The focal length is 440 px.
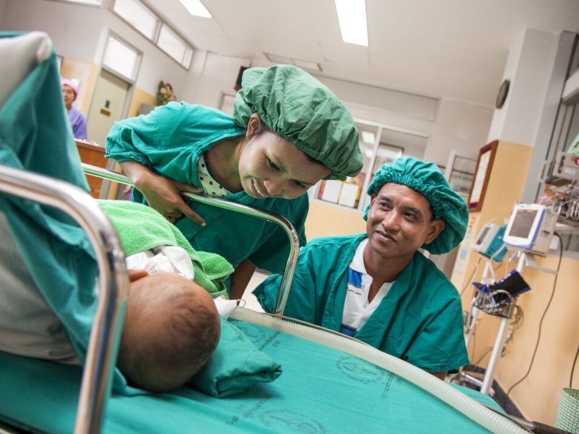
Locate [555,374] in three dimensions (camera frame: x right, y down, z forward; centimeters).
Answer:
(181, 107, 303)

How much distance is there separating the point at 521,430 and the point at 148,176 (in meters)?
1.25

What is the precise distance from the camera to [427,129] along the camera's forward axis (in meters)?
7.39

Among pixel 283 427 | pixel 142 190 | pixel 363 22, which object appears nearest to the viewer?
pixel 283 427

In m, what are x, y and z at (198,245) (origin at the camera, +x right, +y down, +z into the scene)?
(-0.33, 0.10, 1.59)

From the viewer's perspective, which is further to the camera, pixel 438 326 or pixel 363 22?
pixel 363 22

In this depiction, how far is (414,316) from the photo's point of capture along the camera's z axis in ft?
5.15

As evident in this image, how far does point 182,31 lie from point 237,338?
7524 mm

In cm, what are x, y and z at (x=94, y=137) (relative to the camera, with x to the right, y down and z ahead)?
(-303, -124, 687)

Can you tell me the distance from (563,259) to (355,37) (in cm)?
387

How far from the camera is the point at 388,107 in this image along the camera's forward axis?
7.61 meters

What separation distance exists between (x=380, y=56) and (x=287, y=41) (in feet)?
4.63

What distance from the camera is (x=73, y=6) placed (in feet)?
20.6

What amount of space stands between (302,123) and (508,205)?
4.10m

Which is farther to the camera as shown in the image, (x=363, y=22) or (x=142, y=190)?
(x=363, y=22)

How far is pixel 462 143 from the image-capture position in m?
7.20

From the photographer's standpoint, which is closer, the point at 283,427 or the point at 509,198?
the point at 283,427

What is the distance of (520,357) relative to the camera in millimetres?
3655

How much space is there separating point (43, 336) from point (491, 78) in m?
6.49

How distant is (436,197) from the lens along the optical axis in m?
1.59

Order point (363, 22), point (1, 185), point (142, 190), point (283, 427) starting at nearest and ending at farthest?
point (1, 185)
point (283, 427)
point (142, 190)
point (363, 22)

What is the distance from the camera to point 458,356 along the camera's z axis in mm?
1521

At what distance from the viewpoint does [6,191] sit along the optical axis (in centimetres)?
52
